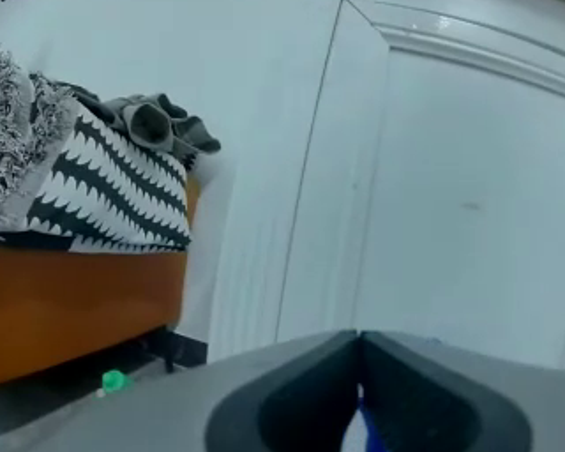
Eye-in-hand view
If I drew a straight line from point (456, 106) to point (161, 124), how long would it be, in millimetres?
About 509 mm
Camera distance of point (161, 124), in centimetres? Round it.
About 50 cm
